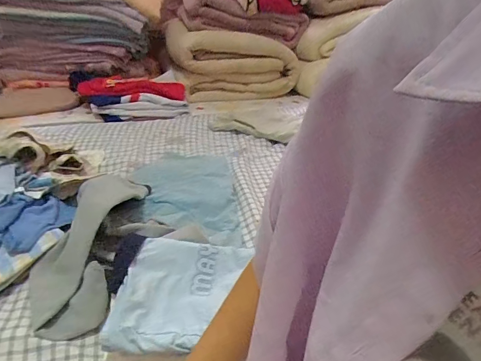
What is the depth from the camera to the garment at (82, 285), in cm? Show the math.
Edge pixels: (110, 174), (52, 340)
True size across the line of sight ~ 31.5 cm
Apparent size = sqrt((110 - 52)**2 + (340 - 174)**2) = 176 px
Focal length ~ 360 px
Distance from the camera = focal length * true size / apparent size = 360 * 31.5 / 176 = 64.4 cm
